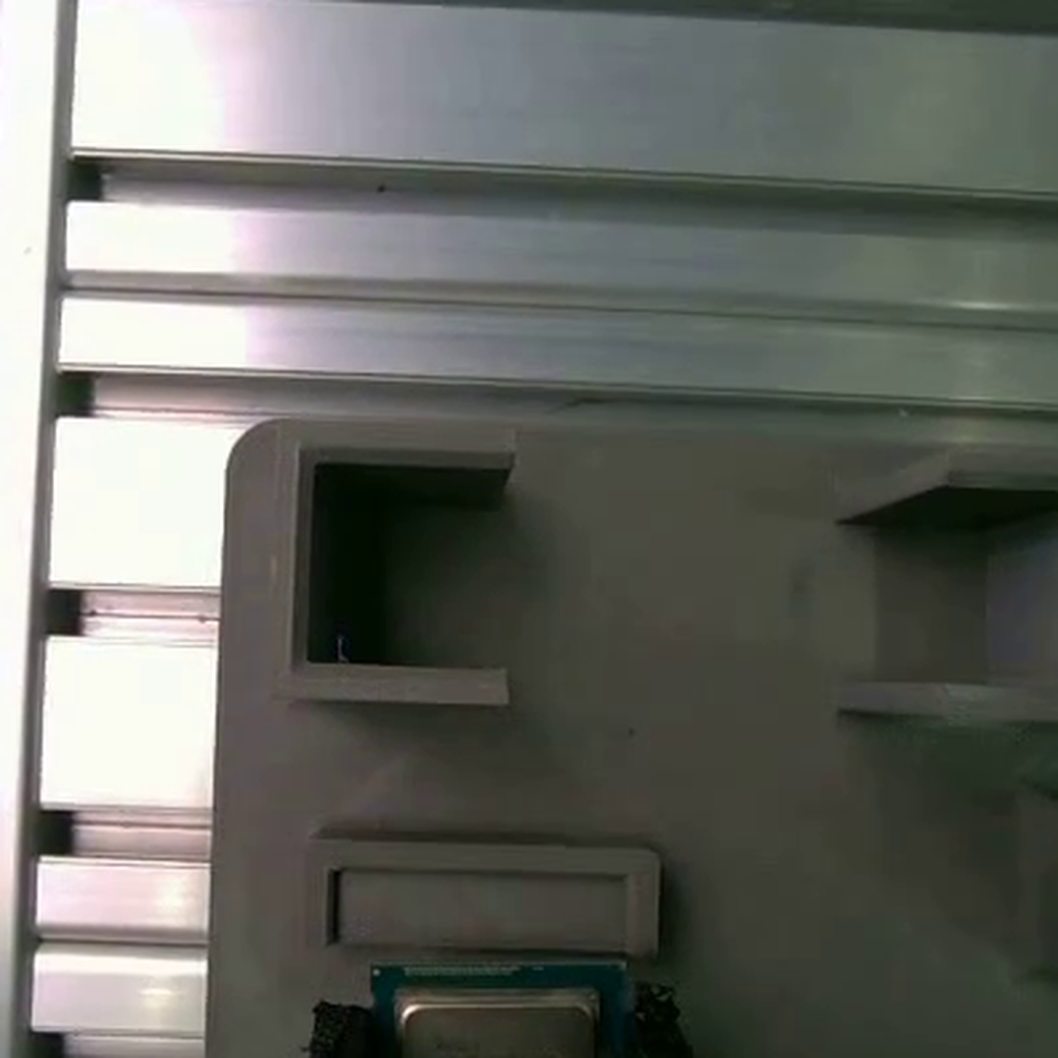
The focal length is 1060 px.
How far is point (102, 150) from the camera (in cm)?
19.3
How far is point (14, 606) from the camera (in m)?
0.191
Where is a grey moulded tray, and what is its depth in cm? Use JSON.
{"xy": [1019, 563], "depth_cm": 17.5}
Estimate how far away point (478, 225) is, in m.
0.194
